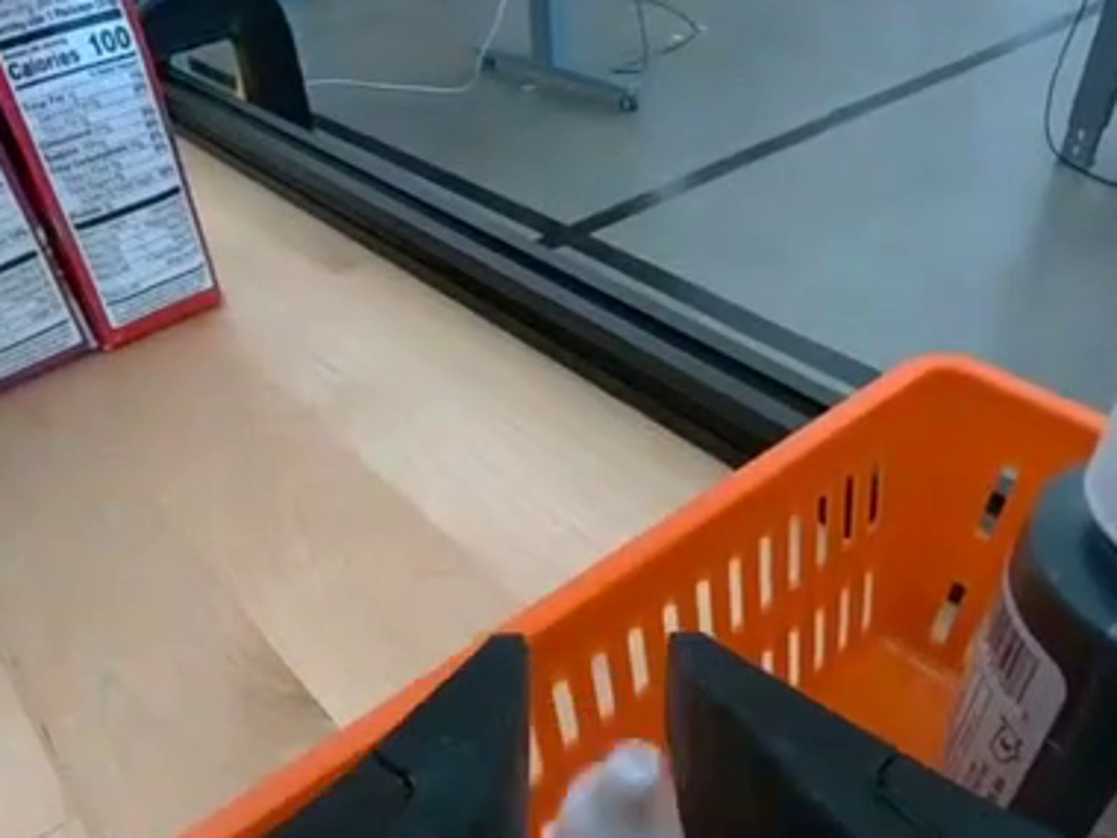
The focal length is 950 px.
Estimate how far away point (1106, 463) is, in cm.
9.1
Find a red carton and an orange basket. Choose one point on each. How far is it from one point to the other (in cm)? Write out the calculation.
Red carton: pixel (48, 22), depth ≈ 24.1 cm
Orange basket: pixel (833, 560), depth ≈ 16.1 cm
Offset in the image plane ≈ 21.8 cm
Depth offset = 24.1 - 16.1 = 8.0 cm
Distance = √(offset in the image plane² + depth offset²) = √(21.8² + 8.0²) = 23.2 cm
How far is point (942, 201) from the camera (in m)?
2.137
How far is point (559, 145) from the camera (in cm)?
254.9
